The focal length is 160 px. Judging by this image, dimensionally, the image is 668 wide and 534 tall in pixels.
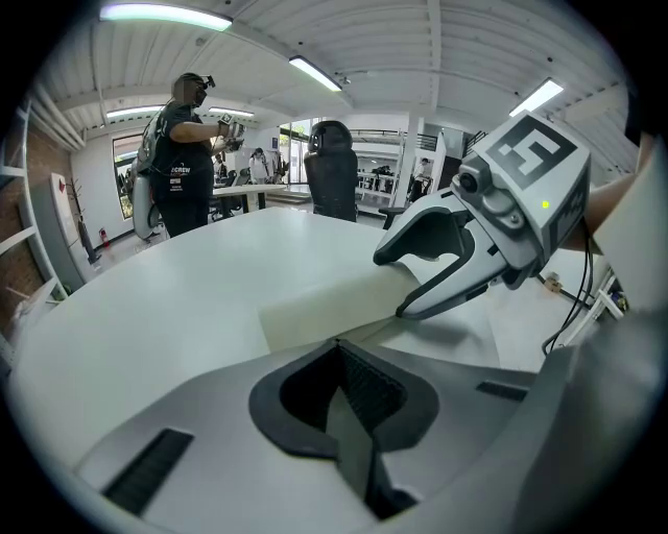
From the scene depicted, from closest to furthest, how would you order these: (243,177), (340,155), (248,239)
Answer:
(248,239) < (340,155) < (243,177)

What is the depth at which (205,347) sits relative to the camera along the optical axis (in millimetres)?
104

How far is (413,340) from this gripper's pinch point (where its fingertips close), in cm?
6.9

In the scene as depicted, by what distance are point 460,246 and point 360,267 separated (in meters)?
0.14

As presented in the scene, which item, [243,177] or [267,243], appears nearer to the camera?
[267,243]

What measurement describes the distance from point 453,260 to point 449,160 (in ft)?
26.00

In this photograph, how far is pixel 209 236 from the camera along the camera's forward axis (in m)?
0.30

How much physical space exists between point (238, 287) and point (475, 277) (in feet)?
0.77

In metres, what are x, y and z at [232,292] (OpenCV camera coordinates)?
(-0.122, 0.033, 0.166)

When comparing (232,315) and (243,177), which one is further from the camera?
(243,177)

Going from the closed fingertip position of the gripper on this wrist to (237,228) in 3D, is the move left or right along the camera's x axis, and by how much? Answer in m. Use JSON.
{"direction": "left", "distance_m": 0.242}

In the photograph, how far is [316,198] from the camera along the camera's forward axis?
3.338 feet

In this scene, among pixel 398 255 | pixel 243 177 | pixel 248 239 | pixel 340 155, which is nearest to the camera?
pixel 398 255

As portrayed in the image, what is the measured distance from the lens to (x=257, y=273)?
0.20m

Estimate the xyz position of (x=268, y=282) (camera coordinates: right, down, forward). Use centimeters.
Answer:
(-8.3, 2.2, 18.9)

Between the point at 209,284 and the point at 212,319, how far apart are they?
0.07 metres

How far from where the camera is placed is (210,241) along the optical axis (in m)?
0.28

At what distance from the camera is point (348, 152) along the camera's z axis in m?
0.61

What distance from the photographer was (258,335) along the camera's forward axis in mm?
124

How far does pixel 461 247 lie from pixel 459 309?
7.9cm

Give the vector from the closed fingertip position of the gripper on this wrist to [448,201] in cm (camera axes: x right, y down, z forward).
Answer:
(10.3, -11.5, 1.8)

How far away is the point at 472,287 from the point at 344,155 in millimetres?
741

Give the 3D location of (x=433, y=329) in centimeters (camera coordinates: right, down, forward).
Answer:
(10.1, 6.6, 13.9)

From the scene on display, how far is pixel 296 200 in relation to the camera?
186.86 inches

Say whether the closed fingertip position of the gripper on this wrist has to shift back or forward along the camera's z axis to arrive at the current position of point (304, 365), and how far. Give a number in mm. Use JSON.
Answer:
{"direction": "back", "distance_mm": 35}

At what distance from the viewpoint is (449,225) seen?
0.464 ft

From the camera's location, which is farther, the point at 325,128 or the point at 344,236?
the point at 325,128
